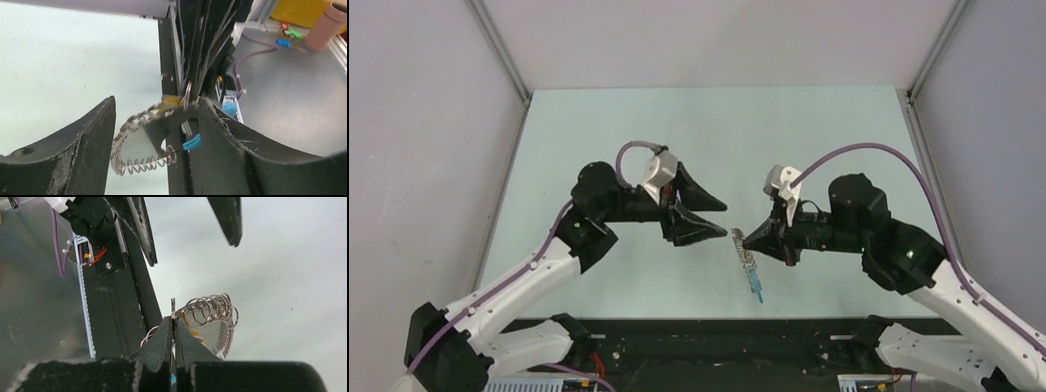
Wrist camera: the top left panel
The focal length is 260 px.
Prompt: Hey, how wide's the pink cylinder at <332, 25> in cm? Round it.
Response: roughly 6 cm

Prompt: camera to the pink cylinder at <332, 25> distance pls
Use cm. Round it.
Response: It's about 72 cm away.

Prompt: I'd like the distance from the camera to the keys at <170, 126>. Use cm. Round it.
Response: Close to 20 cm.

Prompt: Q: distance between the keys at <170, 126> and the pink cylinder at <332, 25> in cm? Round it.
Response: That's roughly 73 cm.

